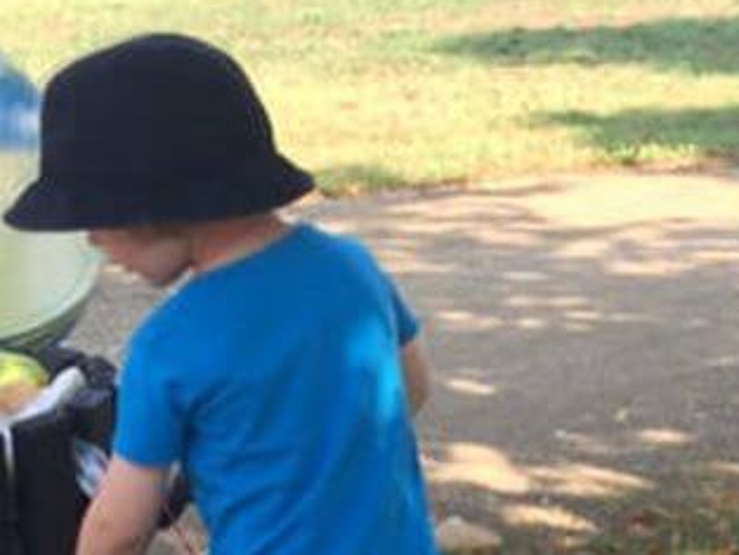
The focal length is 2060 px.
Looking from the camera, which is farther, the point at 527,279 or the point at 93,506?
the point at 527,279

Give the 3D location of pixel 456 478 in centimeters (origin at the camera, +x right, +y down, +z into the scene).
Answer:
(24, 55, 562)

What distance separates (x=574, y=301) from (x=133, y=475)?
541 centimetres

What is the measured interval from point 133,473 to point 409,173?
8.56 metres

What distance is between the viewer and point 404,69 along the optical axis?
17070 mm

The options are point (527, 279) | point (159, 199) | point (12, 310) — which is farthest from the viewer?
point (527, 279)

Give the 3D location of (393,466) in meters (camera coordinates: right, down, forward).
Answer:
(0.03, 0.23, 2.55)

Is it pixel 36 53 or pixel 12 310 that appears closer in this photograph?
pixel 12 310

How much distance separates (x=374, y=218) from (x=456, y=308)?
204cm

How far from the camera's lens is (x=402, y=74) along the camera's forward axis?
1671 centimetres

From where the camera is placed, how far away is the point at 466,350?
7067 millimetres

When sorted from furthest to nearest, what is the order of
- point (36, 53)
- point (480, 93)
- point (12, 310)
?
point (36, 53)
point (480, 93)
point (12, 310)

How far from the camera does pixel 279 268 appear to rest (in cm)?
246

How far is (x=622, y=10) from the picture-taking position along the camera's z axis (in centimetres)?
2196

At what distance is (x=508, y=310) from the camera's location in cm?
765

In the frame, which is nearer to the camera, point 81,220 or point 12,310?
point 81,220

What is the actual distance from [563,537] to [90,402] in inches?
87.5

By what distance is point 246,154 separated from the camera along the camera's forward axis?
2426mm

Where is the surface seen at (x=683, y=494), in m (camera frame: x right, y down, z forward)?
(0.81, 0.56, 5.38)

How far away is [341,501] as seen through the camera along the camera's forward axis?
249cm

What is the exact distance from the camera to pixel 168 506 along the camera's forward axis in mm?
2609

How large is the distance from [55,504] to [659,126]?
382 inches

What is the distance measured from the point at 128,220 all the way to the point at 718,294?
5581 mm
